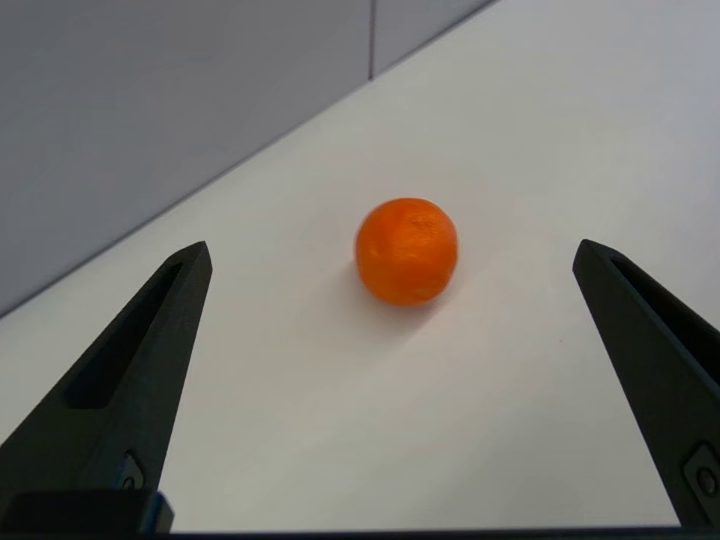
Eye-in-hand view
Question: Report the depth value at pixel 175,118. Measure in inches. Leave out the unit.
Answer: 14.5

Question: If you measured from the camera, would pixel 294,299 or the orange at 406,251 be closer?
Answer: orange at 406,251

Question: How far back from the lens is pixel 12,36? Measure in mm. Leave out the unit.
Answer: 258

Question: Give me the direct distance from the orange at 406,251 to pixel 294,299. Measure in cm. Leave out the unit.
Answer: 11.1

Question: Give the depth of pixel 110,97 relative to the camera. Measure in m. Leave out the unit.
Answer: 0.319

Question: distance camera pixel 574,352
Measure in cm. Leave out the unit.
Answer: 36.4

